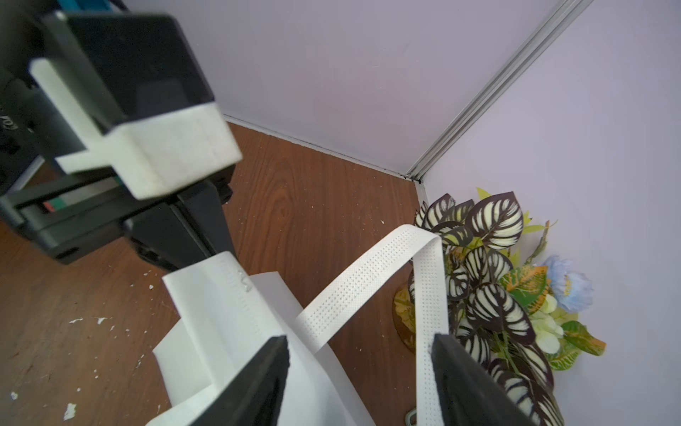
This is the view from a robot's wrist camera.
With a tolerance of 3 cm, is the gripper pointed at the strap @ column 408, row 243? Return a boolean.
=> False
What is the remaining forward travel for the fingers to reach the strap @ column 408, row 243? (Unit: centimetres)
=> 9.7 cm
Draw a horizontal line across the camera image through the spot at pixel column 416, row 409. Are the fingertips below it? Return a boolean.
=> False
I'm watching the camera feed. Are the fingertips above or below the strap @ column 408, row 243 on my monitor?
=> Below
